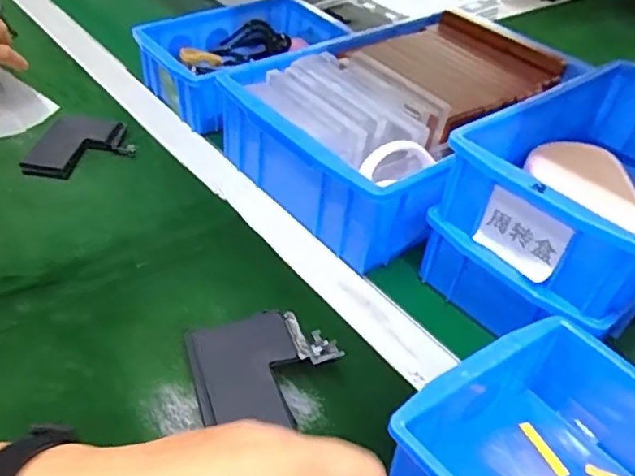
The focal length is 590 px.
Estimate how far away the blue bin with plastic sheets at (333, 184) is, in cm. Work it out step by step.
Opposite edges: (362, 33), (362, 276)
Actual span ≈ 21.5 cm
Span in pixels = 276 − 33 = 243 px
Distance = focal length × actual span ÷ span in pixels = 590 × 21.5 ÷ 243 = 52.2 cm
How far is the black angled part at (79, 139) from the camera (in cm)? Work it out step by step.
Opposite edges: (19, 164), (126, 126)
Actual span ≈ 10.6 cm
Span in pixels = √((126 − 19)² + (164 − 126)²) = 114 px
Distance = focal length × actual span ÷ span in pixels = 590 × 10.6 ÷ 114 = 54.9 cm
